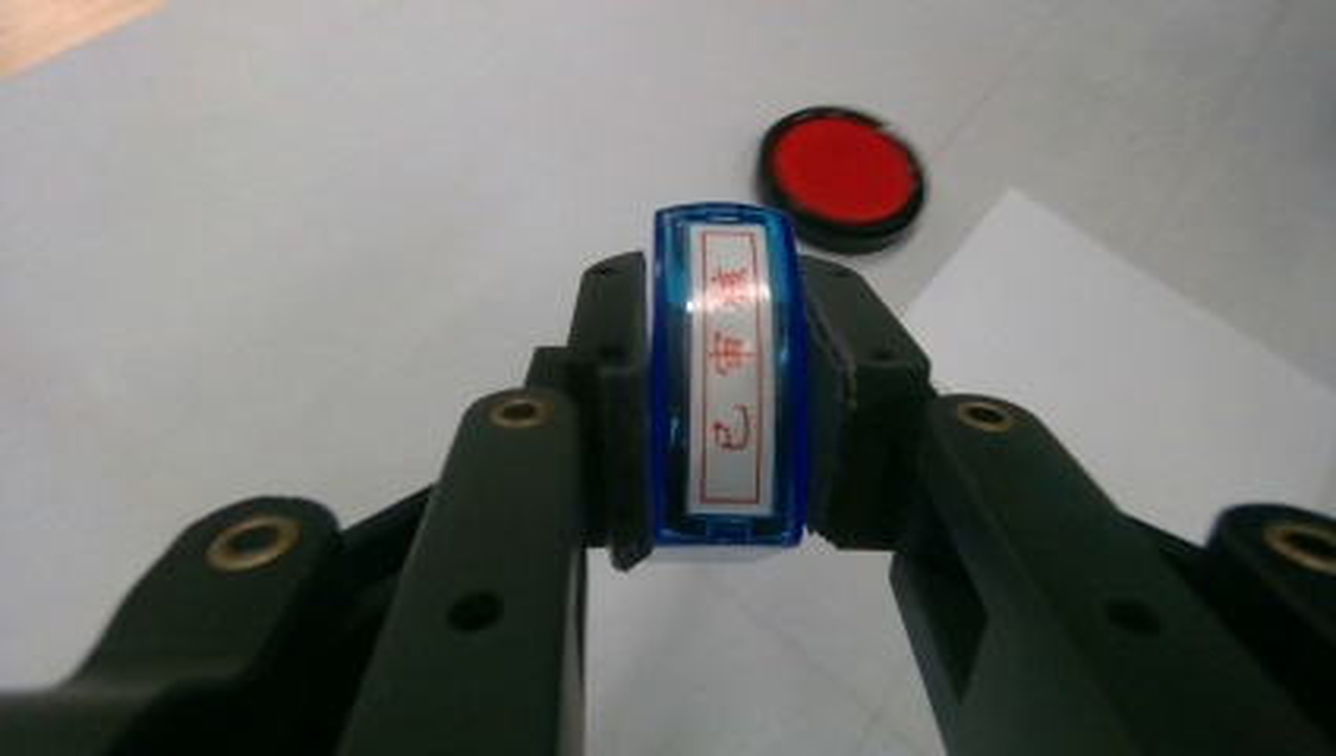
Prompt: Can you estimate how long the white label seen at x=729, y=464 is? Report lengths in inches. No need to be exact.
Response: around 2in

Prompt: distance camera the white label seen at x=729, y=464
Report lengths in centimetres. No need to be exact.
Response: 10cm or so.

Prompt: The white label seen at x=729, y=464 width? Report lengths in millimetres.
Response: Looks like 12mm.

